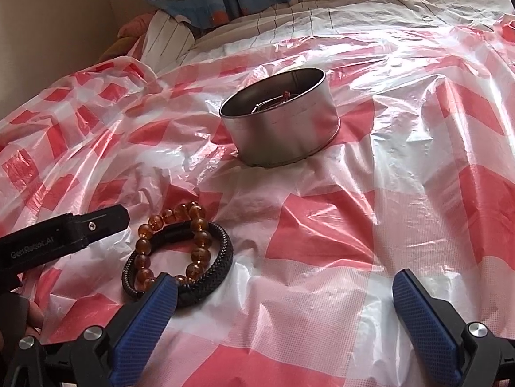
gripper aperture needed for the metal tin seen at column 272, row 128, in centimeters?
It's about 8.7 cm across.
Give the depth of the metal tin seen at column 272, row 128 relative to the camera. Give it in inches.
The metal tin seen at column 272, row 128 sits about 7.8 in away.
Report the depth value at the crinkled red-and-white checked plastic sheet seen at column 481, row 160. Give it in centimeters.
It's 12.8 cm away.
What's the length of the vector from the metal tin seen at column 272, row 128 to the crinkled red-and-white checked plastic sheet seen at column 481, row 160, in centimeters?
My estimate is 14.5 cm.
